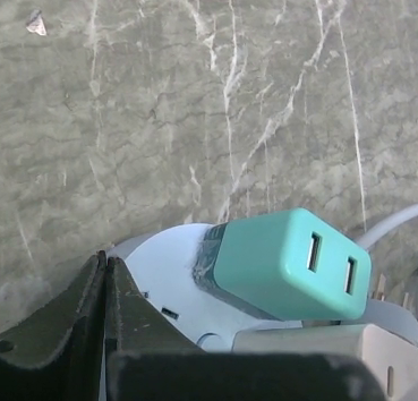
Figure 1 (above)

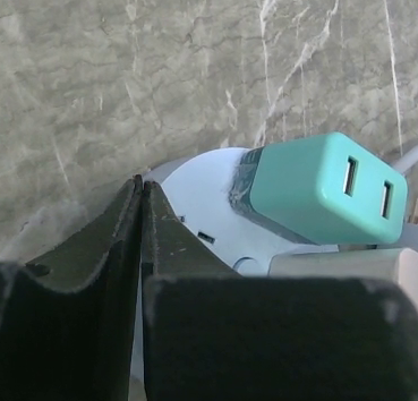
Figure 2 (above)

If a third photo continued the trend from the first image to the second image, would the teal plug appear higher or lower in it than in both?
higher

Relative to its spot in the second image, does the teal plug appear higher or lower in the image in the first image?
lower

